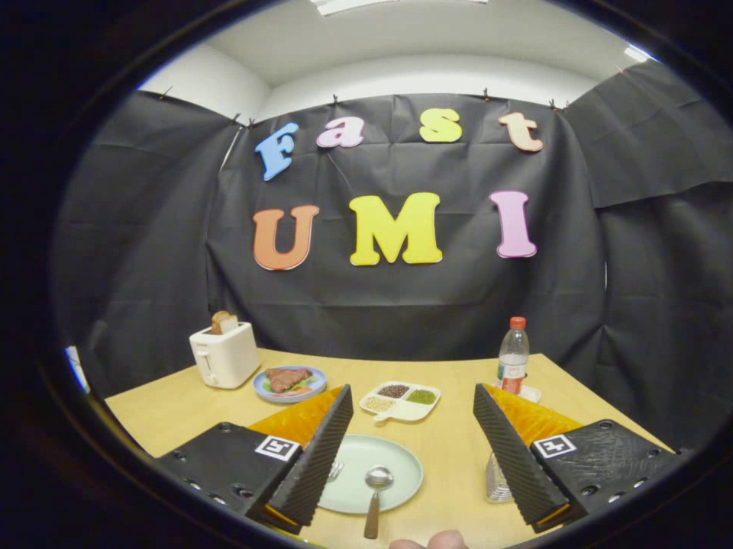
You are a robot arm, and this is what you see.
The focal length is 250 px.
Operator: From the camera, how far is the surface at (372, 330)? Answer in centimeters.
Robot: I'd say 93.3 centimeters.
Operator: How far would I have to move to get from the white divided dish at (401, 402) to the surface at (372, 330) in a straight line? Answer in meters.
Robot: It comes to 0.472 meters.
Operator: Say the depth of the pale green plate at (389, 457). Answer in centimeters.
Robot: Roughly 27.4 centimeters.
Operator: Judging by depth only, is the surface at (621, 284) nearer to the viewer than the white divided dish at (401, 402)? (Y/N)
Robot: N
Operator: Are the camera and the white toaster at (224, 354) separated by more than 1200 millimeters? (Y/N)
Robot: N
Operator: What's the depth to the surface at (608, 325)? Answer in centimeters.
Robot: About 61.1 centimeters from the camera.
